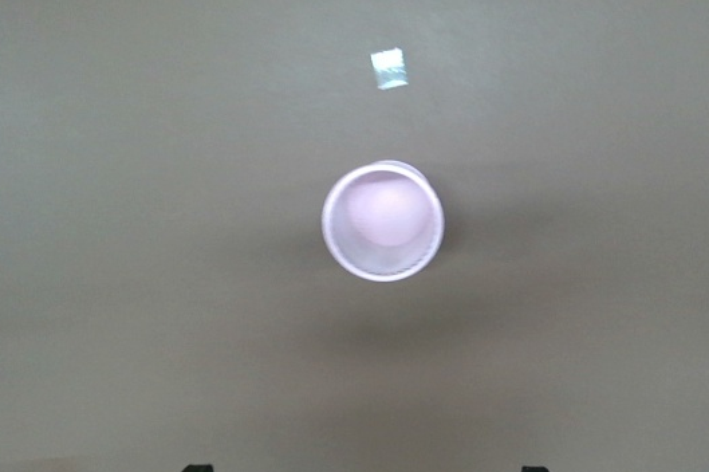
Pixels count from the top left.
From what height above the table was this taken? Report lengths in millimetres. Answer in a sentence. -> It's 482 millimeters up.
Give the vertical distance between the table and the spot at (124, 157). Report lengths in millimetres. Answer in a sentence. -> It's 0 millimeters up.
